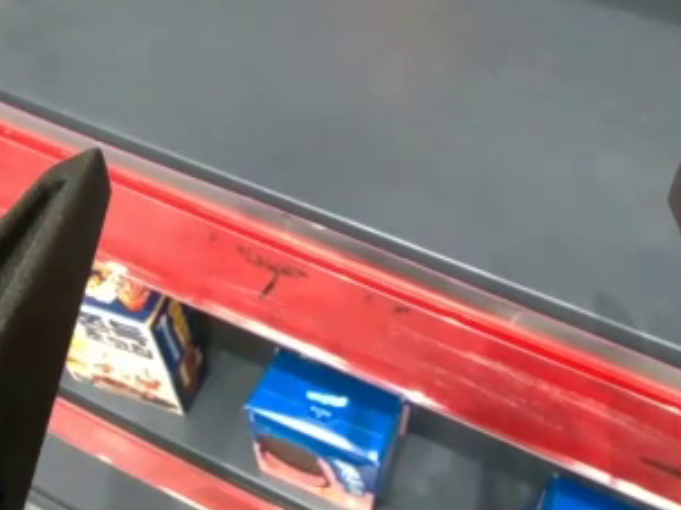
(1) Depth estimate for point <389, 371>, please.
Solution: Looks like 11.1 in.
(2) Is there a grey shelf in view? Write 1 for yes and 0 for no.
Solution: 1
